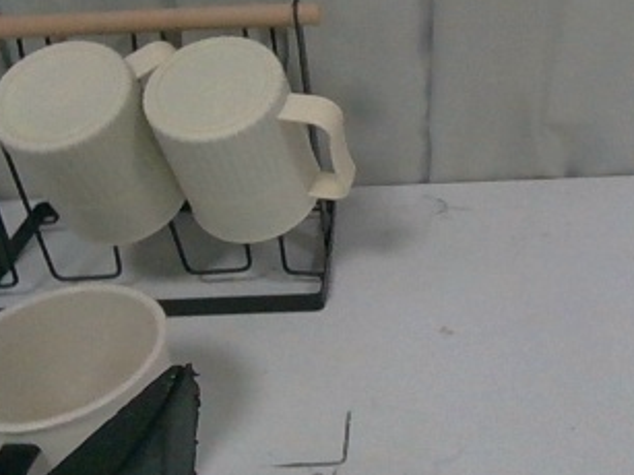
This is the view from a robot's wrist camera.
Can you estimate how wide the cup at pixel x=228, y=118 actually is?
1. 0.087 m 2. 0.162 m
1

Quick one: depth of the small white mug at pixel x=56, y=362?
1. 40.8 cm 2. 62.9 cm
1

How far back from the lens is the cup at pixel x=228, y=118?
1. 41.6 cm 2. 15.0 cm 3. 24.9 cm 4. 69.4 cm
1

